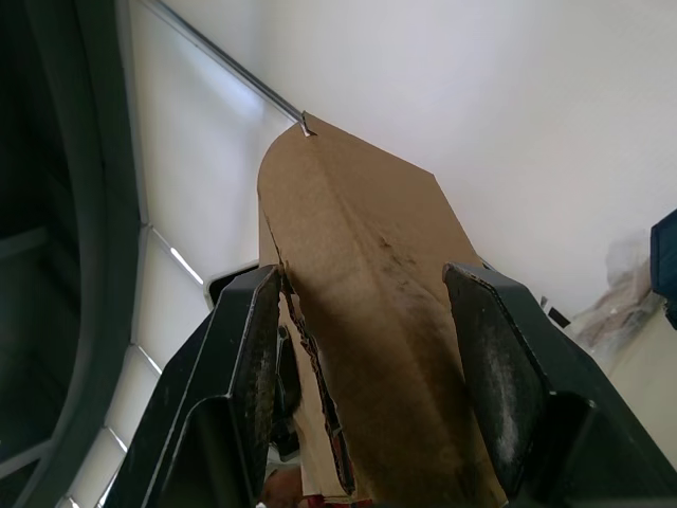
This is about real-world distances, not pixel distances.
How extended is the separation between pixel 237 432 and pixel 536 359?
46 mm

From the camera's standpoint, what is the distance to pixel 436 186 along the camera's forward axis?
16.5cm

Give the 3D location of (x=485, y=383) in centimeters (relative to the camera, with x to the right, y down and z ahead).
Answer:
(2.6, 2.4, 7.5)

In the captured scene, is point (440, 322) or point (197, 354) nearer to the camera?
point (197, 354)

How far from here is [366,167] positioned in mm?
126

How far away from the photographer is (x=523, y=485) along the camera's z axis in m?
0.064

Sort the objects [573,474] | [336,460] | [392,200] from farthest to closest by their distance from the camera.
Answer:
[392,200] → [336,460] → [573,474]

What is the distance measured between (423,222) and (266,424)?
3.11 inches

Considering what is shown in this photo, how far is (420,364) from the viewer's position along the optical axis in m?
0.082

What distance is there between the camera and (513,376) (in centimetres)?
6.6

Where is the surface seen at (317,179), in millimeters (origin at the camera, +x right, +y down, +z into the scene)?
(-6, -19, 107)

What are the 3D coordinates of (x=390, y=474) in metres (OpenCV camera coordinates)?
(0.009, 0.042, 0.077)

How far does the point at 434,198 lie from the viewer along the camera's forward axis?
155 millimetres

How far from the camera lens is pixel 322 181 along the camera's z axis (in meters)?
0.106

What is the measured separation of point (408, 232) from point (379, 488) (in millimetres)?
64

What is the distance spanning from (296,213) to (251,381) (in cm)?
5.0

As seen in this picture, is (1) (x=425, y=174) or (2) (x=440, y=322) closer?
(2) (x=440, y=322)

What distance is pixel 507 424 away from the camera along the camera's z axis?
6.8 centimetres

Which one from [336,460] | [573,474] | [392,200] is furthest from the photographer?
[392,200]

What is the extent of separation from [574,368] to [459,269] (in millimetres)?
32

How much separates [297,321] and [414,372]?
30mm

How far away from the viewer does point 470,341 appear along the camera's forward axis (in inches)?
3.22

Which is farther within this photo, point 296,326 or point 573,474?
point 296,326
